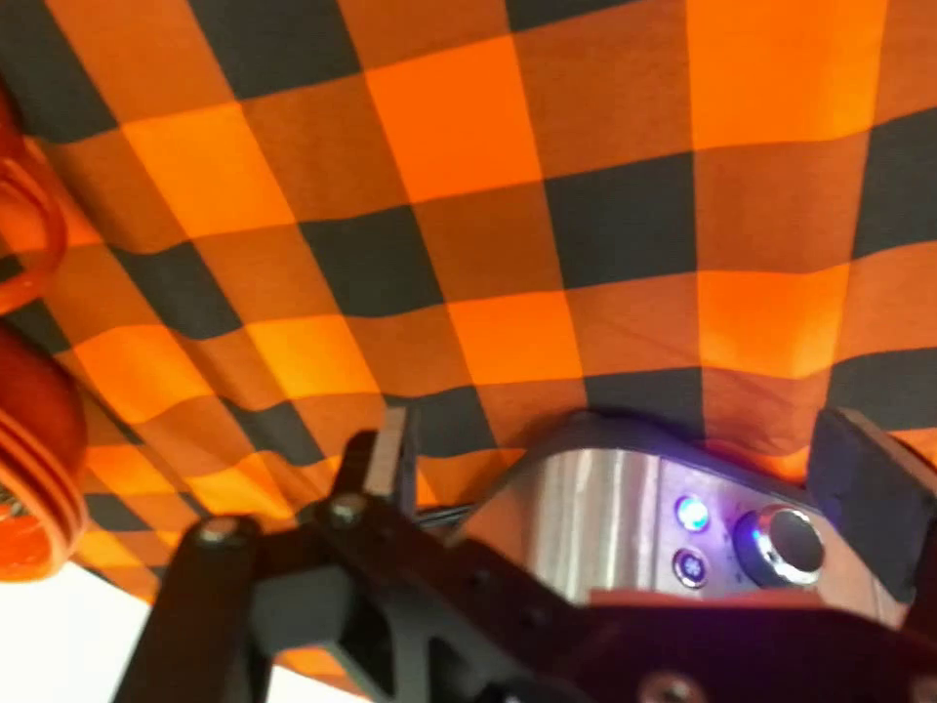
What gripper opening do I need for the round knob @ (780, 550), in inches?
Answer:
approx. 1.1 inches
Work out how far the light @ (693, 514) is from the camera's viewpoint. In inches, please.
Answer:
approx. 9.1 inches
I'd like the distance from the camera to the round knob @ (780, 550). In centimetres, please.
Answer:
approx. 22.1 centimetres
